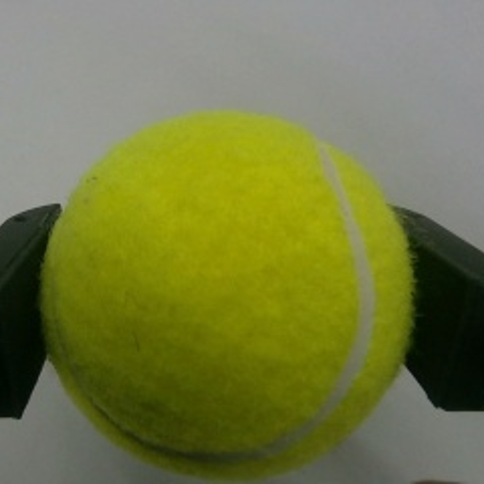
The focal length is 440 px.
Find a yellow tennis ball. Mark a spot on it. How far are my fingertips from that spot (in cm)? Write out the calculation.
Where the fingertips would meet: at (215, 267), depth ≈ 11.2 cm
Yellow tennis ball: at (226, 279), depth ≈ 6.6 cm
Forward = object depth - fingertip depth = 6.6 - 11.2 = -4.6 cm
Right of the fingertips ≈ -0.2 cm
Down from the fingertips ≈ -0.1 cm
Total distance = √(forward² + right² + down²) = √((-4.6)² + (-0.2)² + (-0.1)²) = 4.6 cm
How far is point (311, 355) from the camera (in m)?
0.07
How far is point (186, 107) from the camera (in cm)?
17.4
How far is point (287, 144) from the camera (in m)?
0.07
